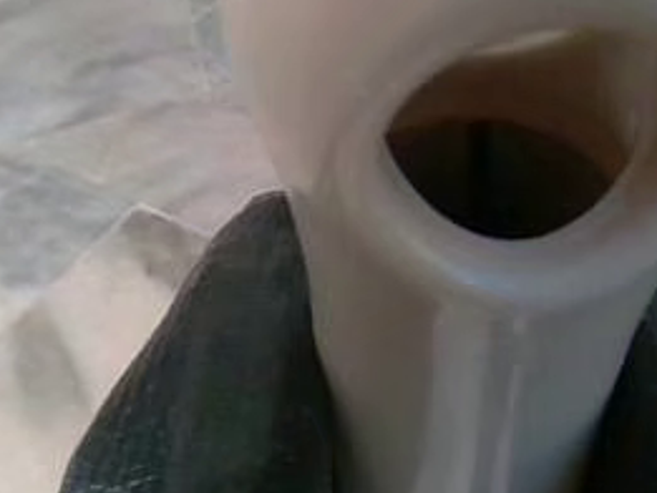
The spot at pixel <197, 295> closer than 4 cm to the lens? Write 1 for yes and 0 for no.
0
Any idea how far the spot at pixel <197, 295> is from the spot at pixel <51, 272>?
106.1 cm.
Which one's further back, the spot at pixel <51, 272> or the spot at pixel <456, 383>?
The spot at pixel <51, 272>.
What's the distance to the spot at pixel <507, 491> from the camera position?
7.3 cm.
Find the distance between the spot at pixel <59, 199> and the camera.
117.1 cm.
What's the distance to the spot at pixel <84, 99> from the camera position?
127.5 cm.
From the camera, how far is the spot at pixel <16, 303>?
108.0 cm.
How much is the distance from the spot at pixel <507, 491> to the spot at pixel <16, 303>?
106.2 cm.
